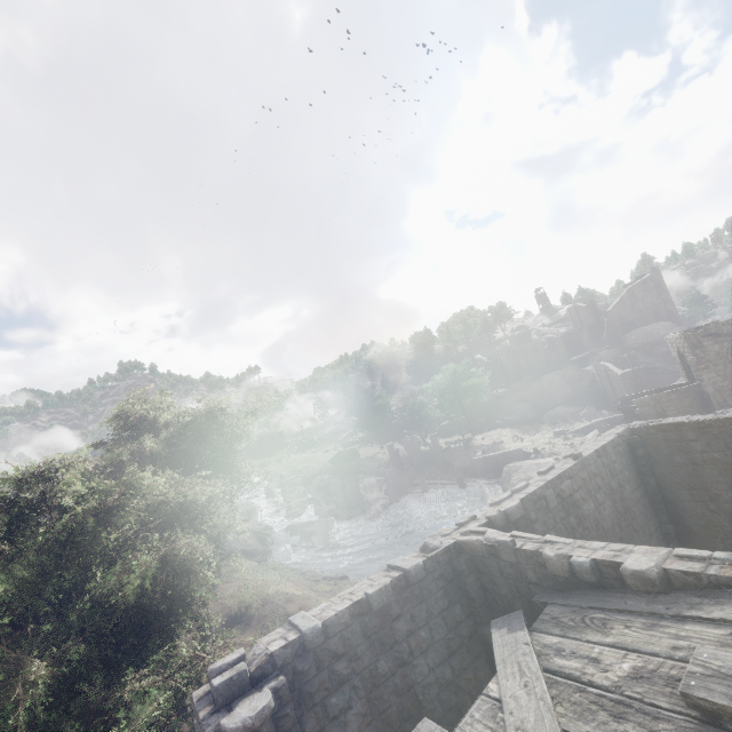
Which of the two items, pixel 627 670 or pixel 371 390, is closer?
pixel 627 670

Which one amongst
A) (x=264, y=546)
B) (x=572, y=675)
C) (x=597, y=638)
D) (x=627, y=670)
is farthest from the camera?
(x=264, y=546)

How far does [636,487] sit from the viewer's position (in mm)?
13336

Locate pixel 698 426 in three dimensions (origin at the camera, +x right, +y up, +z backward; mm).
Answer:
(11192, -2023, -12328)

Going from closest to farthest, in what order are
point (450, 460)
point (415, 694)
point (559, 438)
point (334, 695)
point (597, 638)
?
1. point (597, 638)
2. point (334, 695)
3. point (415, 694)
4. point (559, 438)
5. point (450, 460)

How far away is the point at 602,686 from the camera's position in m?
4.67

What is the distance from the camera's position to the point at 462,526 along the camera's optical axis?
976 cm

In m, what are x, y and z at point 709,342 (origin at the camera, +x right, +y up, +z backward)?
(27.75, 1.89, -29.55)

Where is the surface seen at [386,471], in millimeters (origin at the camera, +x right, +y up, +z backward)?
(2994, -15826, -54750)

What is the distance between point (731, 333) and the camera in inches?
1139

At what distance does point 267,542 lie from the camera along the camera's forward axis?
40.8 meters

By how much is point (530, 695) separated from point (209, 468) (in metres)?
20.6

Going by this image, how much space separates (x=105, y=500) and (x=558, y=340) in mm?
75282

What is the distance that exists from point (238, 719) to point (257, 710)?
0.28m

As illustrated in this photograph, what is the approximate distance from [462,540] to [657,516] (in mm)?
9901

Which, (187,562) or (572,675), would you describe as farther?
(187,562)

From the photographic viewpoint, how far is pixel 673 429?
42.6 feet

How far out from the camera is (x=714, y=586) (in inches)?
197

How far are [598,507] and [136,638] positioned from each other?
13736 millimetres

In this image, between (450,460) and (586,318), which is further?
(586,318)

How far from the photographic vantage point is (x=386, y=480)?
53125 mm

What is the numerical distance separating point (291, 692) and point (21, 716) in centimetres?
423

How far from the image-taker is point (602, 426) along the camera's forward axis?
44.4m
